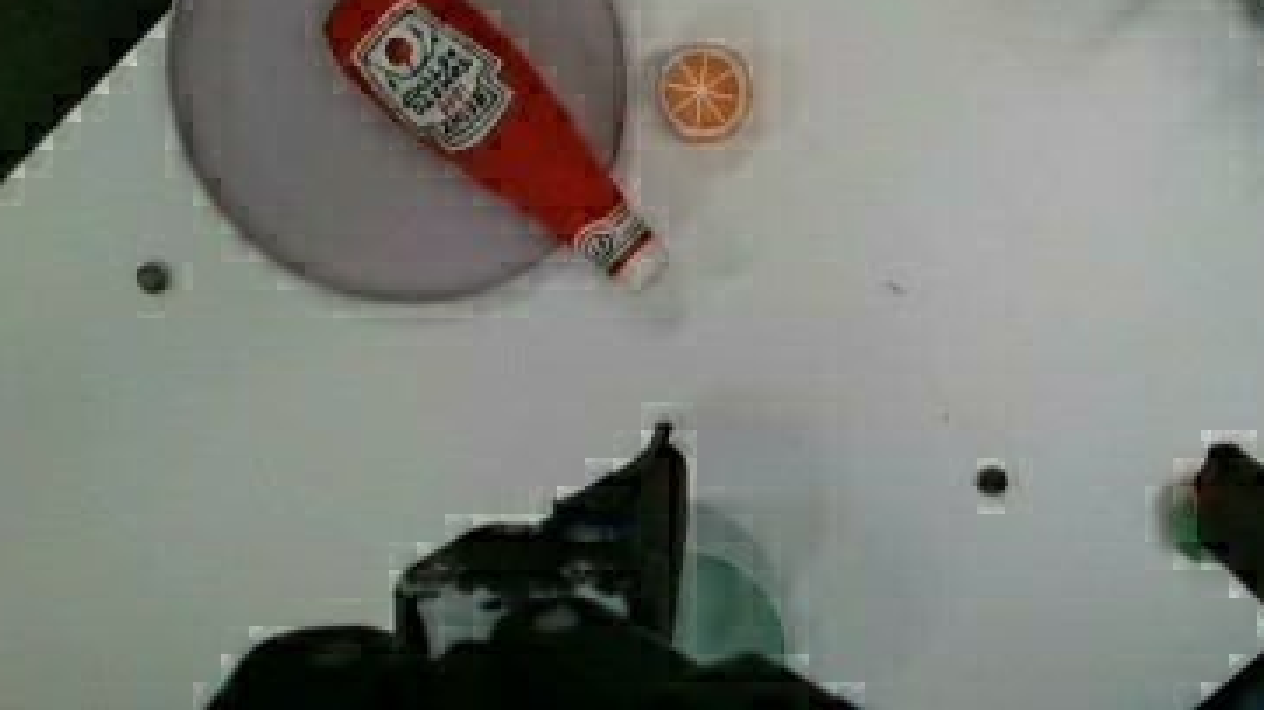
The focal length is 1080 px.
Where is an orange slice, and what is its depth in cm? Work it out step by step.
Pixel: (702, 78)
Edge pixels: (705, 47), (705, 141)
Span in pixels = 141 - 47 = 94 px
True span ≈ 4.9 cm
Depth = focal length × true span / span in pixels = 1080 × 4.9 / 94 = 56.3 cm
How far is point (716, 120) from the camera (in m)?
0.56
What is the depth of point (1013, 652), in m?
0.57
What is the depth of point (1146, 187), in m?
0.59
